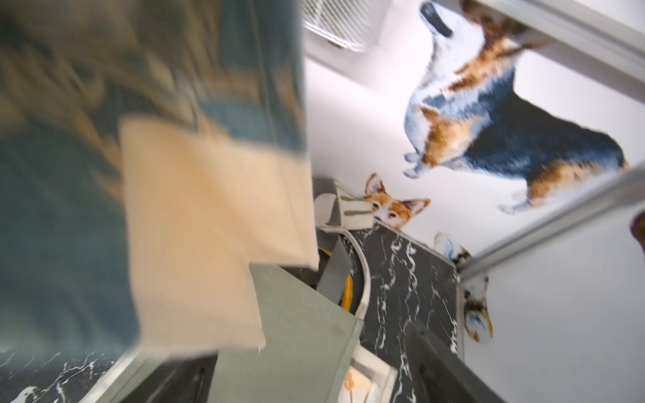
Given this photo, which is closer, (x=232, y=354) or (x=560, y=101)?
(x=232, y=354)

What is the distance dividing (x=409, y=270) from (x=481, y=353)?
19.2 cm

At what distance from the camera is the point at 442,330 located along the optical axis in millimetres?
450

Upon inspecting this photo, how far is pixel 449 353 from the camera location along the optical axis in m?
0.07

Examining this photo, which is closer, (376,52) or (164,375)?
(164,375)

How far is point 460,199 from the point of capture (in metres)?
0.48

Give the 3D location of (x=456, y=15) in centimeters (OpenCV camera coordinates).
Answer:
(19.8, -24.4, 31.2)

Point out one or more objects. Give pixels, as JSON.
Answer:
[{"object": "bag", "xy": [191, 209]}]

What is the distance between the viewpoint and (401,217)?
0.57m

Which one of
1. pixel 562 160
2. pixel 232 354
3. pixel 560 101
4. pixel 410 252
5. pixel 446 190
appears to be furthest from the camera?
pixel 410 252

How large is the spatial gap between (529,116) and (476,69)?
11.0 centimetres

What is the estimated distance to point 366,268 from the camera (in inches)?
18.26

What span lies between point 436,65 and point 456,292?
0.44 metres

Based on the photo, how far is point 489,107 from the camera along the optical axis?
0.36 meters

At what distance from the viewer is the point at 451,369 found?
0.07 meters

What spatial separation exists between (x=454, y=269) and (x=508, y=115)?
1.116ft

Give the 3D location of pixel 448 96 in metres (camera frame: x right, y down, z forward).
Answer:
(0.225, -0.167, 0.375)

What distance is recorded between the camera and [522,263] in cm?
45.7
